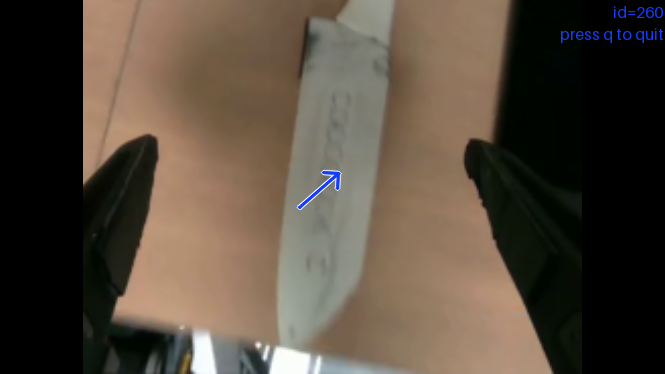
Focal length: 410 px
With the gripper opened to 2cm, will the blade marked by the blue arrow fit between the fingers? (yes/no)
no

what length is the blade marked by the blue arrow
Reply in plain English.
14.7cm or so.

